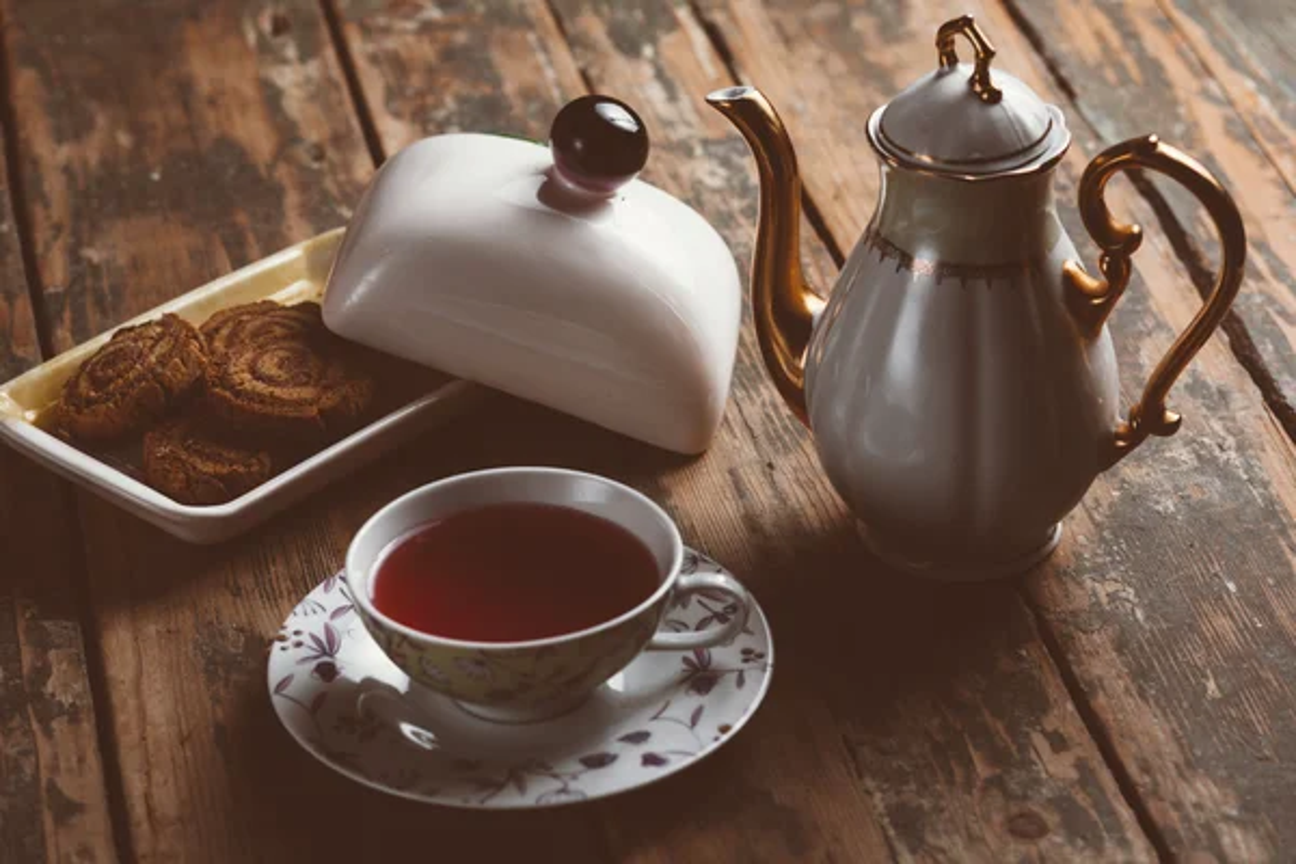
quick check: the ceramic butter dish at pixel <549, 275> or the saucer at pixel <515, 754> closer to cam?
the saucer
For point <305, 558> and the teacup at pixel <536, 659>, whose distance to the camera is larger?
point <305, 558>
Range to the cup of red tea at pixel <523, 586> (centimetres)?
82.0 cm
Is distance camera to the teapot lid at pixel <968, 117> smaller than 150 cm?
yes
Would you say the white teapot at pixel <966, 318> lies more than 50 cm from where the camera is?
yes
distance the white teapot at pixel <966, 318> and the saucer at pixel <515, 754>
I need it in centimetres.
20.5 cm
